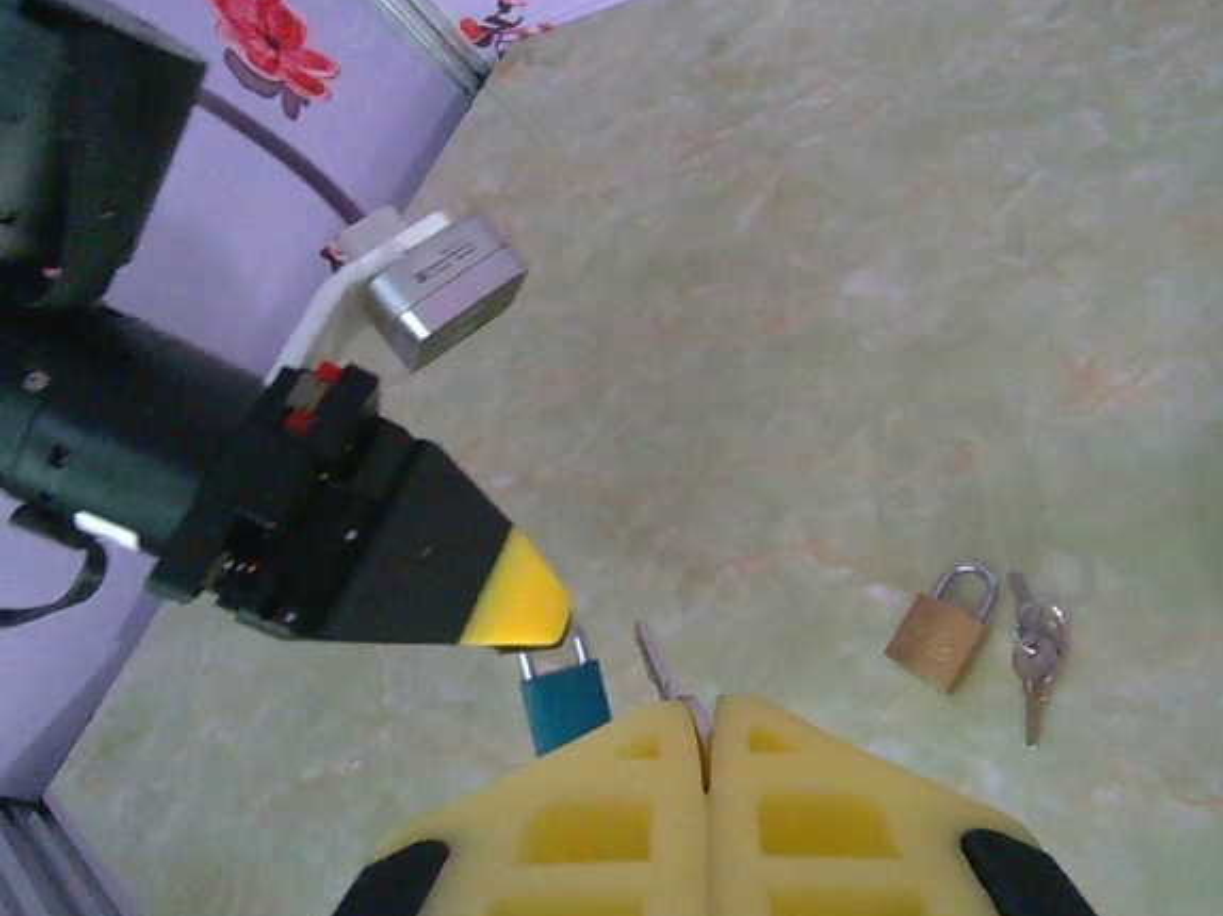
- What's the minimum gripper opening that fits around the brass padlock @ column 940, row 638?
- Approximately 2.5 cm.
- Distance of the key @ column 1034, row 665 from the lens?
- It's 25.3 cm away.
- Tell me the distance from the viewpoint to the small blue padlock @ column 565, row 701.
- Maybe 24.7 cm.
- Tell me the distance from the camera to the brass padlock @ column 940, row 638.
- It's 26.5 cm away.
